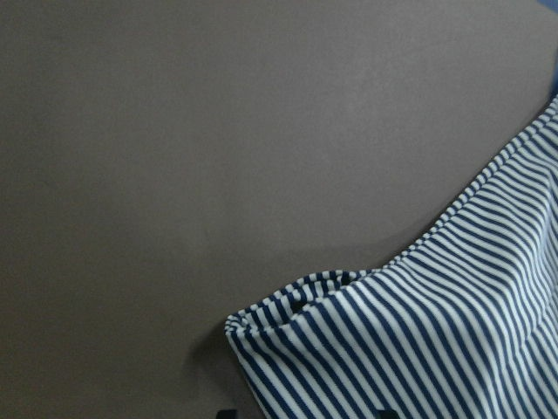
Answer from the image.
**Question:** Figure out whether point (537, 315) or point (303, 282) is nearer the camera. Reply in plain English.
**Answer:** Point (303, 282), by the look of it.

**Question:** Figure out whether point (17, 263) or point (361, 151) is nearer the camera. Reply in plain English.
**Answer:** Point (17, 263), by the look of it.

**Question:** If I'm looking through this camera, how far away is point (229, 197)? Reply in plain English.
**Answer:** The depth is 19.5 cm.

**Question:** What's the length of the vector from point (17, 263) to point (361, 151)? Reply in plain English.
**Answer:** They're about 17.0 cm apart.

